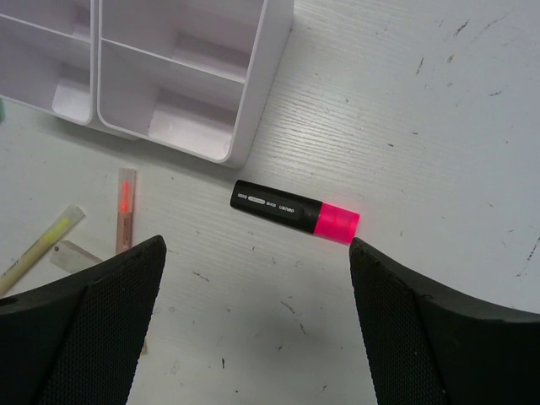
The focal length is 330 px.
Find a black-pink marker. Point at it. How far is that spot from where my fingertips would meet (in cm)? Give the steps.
Where the fingertips would meet: at (256, 244), depth ~ 14.9 cm
Black-pink marker: at (319, 218), depth ~ 26.3 cm
Forward = object depth - fingertip depth = 26.3 - 14.9 = 11.4 cm
Right of the fingertips ~ 4.5 cm
Down from the fingertips ~ -0.7 cm
Distance = sqrt(forward**2 + right**2 + down**2) = sqrt(11.4**2 + 4.5**2 + (-0.7)**2) = 12.3 cm
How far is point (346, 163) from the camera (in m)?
0.276
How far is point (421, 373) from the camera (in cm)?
7.8
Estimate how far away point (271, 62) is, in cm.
23.6
